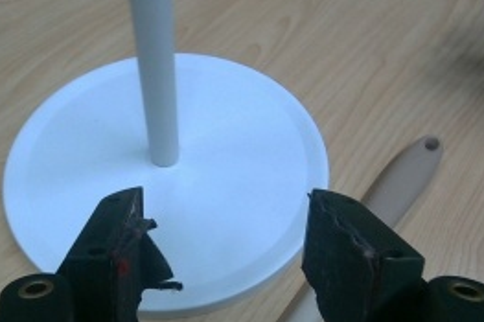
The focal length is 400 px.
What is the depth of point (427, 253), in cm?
23.2
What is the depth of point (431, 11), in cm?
35.8
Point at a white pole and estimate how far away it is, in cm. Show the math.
Location: (161, 91)
Opposite edges: (140, 77), (173, 76)
Apparent size = √((173 − 140)² + (77 − 76)²) = 33 px
Real size ≈ 1.7 cm
Depth = focal length × real size ÷ apparent size = 400 × 1.7 ÷ 33 = 20.6 cm
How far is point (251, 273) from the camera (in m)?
0.218
